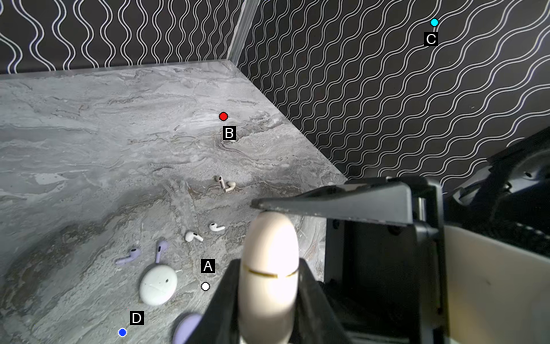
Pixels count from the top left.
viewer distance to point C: 18.9 in
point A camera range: 12.9 in
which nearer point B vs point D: point D
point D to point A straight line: 4.4 in
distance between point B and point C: 23.6 in
